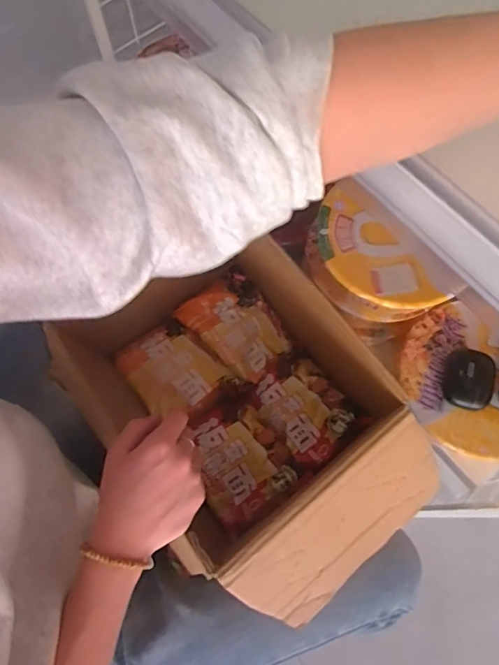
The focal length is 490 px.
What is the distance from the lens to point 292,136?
8.13 inches

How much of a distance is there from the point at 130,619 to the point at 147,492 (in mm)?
164

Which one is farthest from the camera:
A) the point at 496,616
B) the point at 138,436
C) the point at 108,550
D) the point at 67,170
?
the point at 496,616

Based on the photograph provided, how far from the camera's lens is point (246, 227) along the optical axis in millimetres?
232

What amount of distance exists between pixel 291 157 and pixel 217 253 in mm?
61

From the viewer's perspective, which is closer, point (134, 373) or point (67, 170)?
point (67, 170)

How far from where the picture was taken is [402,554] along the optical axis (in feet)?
1.581

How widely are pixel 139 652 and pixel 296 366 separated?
0.359 m

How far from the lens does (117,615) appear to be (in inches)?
14.89

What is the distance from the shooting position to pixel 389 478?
44.7cm

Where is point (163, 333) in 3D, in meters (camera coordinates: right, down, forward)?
(-0.117, 0.001, 0.663)

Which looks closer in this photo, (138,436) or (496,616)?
(138,436)

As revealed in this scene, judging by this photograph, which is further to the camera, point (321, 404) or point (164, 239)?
point (321, 404)

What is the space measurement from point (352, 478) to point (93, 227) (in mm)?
328

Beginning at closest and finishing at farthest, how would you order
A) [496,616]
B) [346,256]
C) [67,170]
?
[67,170] → [346,256] → [496,616]

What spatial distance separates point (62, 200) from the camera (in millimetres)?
184

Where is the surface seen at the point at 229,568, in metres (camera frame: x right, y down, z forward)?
(-0.017, 0.199, 0.412)

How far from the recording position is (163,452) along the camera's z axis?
1.328ft

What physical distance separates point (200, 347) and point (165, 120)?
1.606ft

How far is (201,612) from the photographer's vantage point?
0.461m

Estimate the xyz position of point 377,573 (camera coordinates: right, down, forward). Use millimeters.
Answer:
(124, 234, 474)

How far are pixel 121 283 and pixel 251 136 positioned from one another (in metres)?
0.084

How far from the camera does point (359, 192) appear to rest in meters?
0.498
